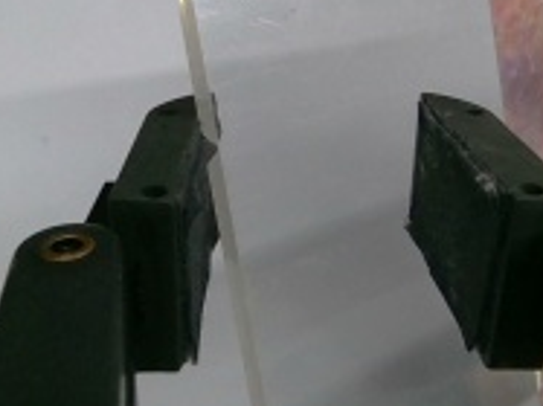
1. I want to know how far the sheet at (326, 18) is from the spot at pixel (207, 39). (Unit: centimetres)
2.5 cm
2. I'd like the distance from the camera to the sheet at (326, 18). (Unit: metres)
0.113 m
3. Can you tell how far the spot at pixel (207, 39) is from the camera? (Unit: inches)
3.9 in
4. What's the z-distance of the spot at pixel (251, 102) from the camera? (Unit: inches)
4.1 in
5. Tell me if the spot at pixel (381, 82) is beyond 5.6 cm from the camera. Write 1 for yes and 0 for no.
1
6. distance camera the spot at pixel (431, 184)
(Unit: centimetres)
10.3 cm
